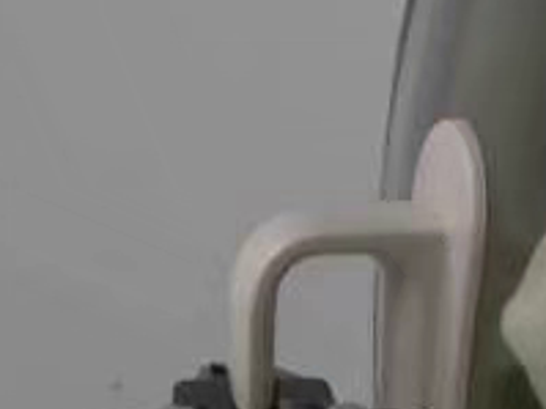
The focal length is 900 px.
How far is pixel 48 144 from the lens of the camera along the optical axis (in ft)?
1.643

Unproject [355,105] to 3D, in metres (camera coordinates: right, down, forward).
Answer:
(0.046, -0.057, 0.520)

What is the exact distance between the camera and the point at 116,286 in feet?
1.686

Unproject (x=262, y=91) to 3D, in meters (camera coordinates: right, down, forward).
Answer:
(-0.007, -0.064, 0.513)

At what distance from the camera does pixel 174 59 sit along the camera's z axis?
50.5 cm

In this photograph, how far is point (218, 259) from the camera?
20.47 inches

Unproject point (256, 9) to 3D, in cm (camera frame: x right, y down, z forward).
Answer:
(-1.0, -11.0, 50.8)

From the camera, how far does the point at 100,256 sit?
0.511 m

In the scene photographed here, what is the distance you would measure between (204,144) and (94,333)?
126 mm

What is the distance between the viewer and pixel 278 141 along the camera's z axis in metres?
0.517

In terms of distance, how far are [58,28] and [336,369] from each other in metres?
0.252

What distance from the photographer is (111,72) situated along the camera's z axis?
50.1 cm

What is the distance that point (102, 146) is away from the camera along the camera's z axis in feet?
1.656

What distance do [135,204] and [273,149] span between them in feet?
0.276

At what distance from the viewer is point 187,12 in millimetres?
503
